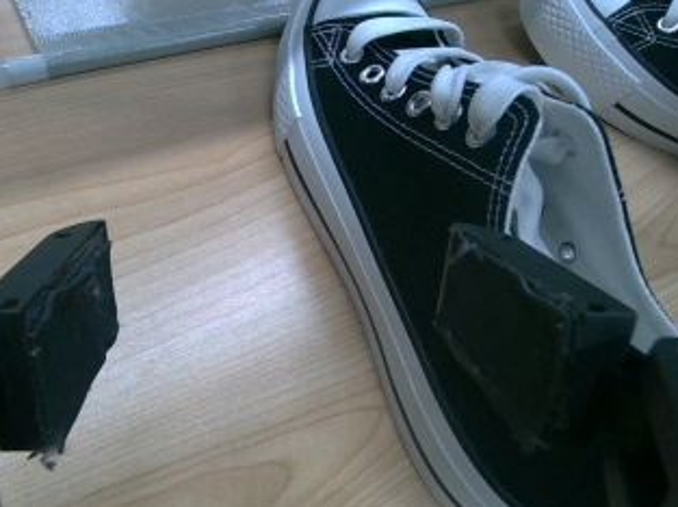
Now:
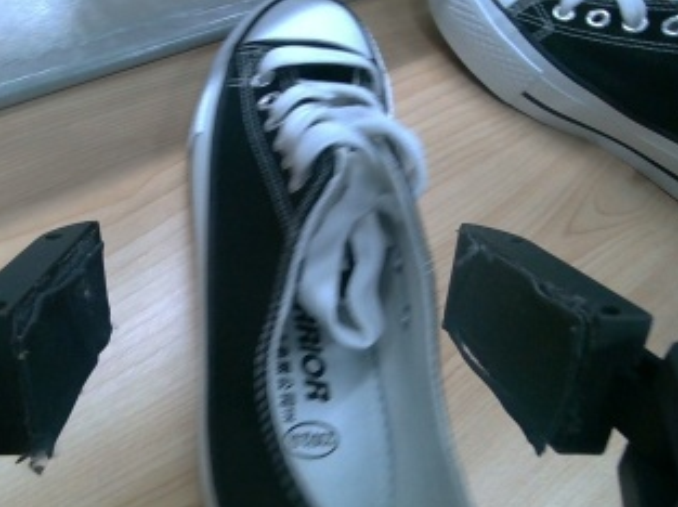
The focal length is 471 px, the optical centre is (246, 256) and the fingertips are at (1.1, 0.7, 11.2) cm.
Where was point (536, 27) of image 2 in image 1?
[638, 37]
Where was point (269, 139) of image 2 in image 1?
[397, 107]
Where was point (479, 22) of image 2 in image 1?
[576, 31]
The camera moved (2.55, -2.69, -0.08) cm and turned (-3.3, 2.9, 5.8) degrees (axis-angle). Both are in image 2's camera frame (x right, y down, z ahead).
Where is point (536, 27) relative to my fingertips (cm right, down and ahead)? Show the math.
In image 1: (638, 37)
Lens distortion: small
With the camera's turn undone = (638, 37) rotated by (3.3, -2.9, -5.8) degrees = (586, -25)
Parallax in y = -25 - 27 = -52 px
Pixels from centre = -25 - 256 = -281 px
Depth = (focal length * move down - pixels from centre * move ahead) / parallax = (471 * (-2.69) - (-281) * (-0.08)) / (-52) = (-1266.99 - 22.48) / (-52) = -1289.47 / (-52) = 24.8 cm
Right of the camera ≈ 15.4 cm
Down from the camera ≈ -12.3 cm
Offset = (right, down, depth) - fingertips = (15.4, -12.3, 24.8) - (1.1, 0.7, 11.2) = (14.3, -13.0, 13.6) cm
Would closing now pinch that exact spot? no
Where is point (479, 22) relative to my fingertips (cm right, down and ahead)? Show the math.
In image 1: (576, 31)
Lens distortion: small
With the camera's turn undone = (576, 31) rotated by (3.3, -2.9, -5.8) degrees = (526, -27)
Parallax in y = -27 - 22 = -49 px
Pixels from centre = -27 - 256 = -283 px
Depth = (focal length * move down - pixels from centre * move ahead) / parallax = (471 * (-2.69) - (-283) * (-0.08)) / (-49) = (-1266.99 - 22.64) / (-49) = -1289.63 / (-49) = 26.3 cm
Right of the camera ≈ 13.2 cm
Down from the camera ≈ -13.2 cm
Offset = (right, down, depth) - fingertips = (13.2, -13.2, 26.3) - (1.1, 0.7, 11.2) = (12.1, -13.9, 15.1) cm
Would closing now pinch that exact spot? no
